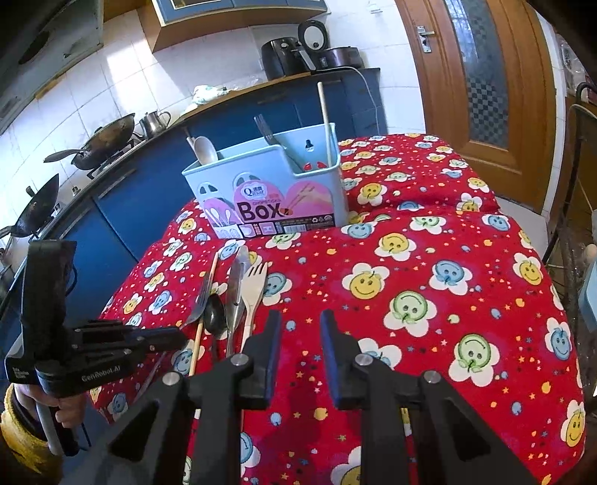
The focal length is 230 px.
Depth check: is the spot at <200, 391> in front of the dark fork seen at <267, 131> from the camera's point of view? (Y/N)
Y
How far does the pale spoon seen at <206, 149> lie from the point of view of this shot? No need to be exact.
11 in
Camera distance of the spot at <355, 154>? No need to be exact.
16 in
